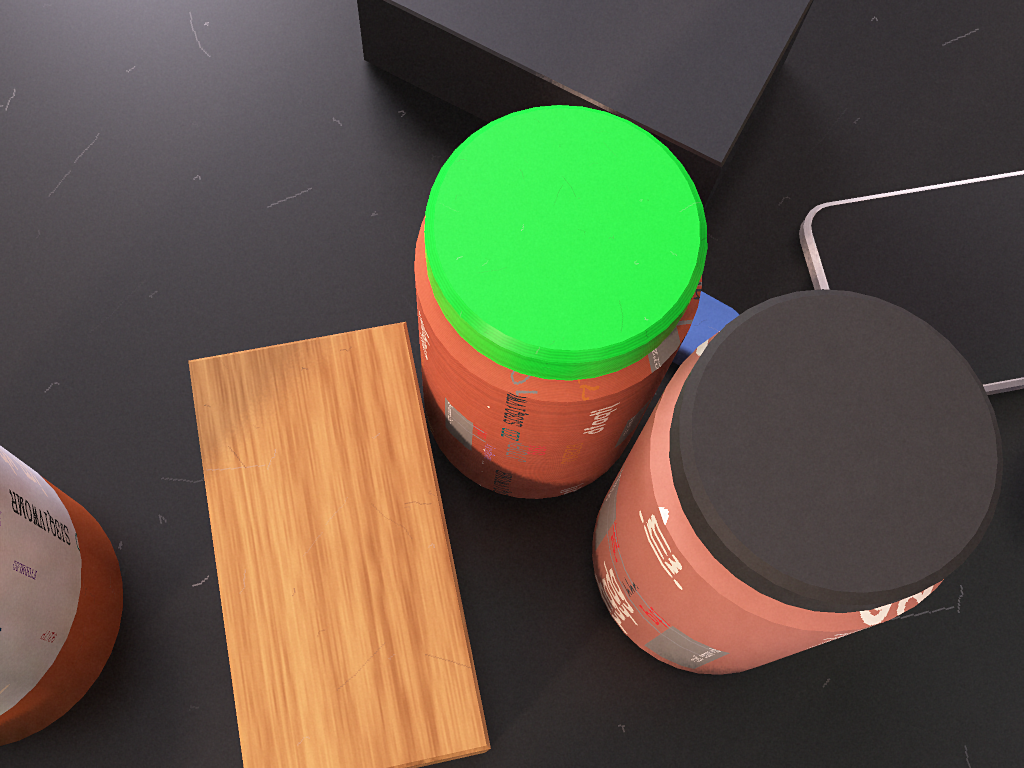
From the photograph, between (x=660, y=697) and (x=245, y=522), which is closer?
(x=245, y=522)

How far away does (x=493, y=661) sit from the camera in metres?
0.333

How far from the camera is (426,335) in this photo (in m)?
0.270

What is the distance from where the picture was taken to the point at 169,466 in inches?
13.64

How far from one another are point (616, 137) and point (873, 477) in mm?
90

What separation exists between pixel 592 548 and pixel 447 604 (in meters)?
0.067

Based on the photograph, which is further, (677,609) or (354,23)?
(354,23)

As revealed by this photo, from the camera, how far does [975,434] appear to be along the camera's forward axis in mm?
225

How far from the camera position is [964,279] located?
1.213 feet

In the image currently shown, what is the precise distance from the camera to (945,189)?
0.380 meters

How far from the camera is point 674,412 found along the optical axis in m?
0.235

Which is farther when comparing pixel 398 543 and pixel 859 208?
pixel 859 208

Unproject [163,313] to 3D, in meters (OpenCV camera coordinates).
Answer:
(-0.107, -0.022, 0.362)

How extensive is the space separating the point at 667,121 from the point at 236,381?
5.77 inches

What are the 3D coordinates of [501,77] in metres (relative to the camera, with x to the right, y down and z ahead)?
(-0.003, -0.094, 0.360)

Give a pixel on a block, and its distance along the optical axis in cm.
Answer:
[334,557], 28.7 cm

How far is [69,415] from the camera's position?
350mm

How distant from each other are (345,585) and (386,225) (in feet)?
0.439
